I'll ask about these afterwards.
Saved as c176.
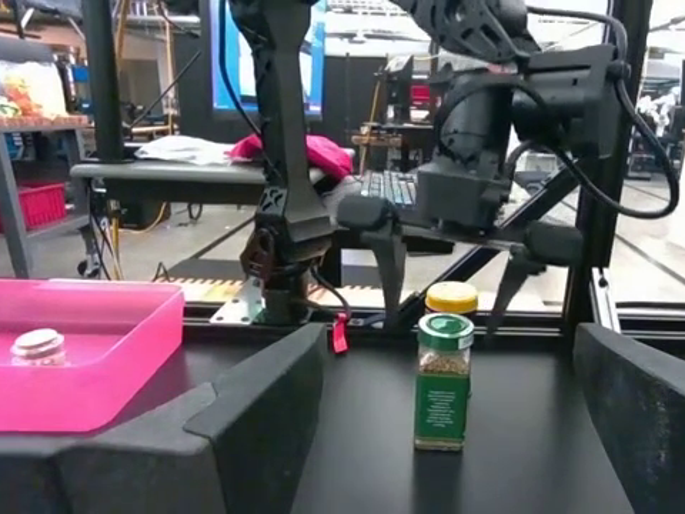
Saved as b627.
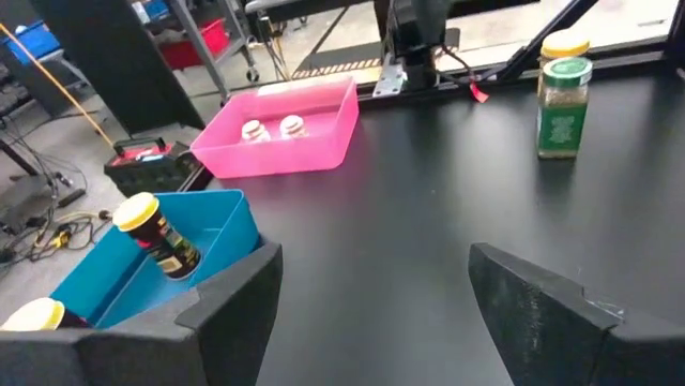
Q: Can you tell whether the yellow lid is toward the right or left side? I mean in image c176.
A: right
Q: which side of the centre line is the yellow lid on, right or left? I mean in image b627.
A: left
